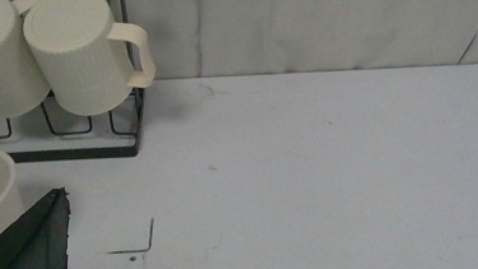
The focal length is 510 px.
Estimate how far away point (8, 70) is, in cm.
43.2
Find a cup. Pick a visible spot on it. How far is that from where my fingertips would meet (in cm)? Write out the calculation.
Where the fingertips would meet: at (254, 191), depth ≈ 10.0 cm
Cup: at (74, 36), depth ≈ 42.0 cm
Forward = object depth − fingertip depth = 42.0 − 10.0 = 32.0 cm
Right of the fingertips ≈ -12.4 cm
Down from the fingertips ≈ -5.7 cm
Straight-line distance = √(forward² + right² + down²) = √(32.0² + (-12.4)² + (-5.7)²) = 34.8 cm
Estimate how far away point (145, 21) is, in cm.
58.5
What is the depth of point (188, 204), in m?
0.46
